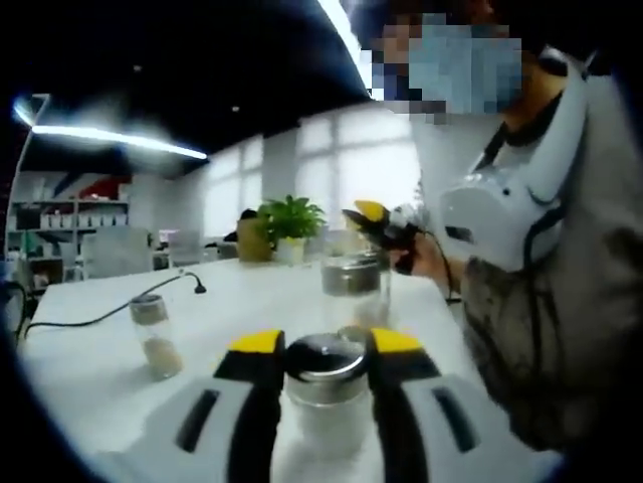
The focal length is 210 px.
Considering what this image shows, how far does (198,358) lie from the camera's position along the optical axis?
19.6 centimetres

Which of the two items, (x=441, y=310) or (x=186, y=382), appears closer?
(x=186, y=382)

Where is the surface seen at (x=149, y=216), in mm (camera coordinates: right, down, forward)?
(-4152, -517, 3595)

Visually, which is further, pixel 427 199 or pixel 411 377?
pixel 427 199

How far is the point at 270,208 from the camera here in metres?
1.112

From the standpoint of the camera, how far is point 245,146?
3.435m

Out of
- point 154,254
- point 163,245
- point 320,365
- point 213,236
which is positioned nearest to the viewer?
point 320,365

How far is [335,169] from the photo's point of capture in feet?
9.130

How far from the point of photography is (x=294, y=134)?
3.000m

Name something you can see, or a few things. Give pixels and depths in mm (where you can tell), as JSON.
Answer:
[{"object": "seasoning bottle", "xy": [326, 387], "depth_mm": 80}, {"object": "plant", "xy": [289, 223], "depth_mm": 1084}, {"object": "black cable", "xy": [105, 316]}, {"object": "white table", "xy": [91, 367]}]

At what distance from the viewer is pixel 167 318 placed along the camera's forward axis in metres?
0.171

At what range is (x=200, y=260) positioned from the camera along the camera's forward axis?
8.101ft

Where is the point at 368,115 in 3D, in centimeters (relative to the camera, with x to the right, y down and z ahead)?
(59.1, -172.5, 252.2)

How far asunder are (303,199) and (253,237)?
1.200 feet

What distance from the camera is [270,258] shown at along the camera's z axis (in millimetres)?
1224

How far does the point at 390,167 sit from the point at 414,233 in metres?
2.357

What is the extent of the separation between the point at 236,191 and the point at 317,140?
1.785m

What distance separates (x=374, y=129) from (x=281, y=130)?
1.532 m
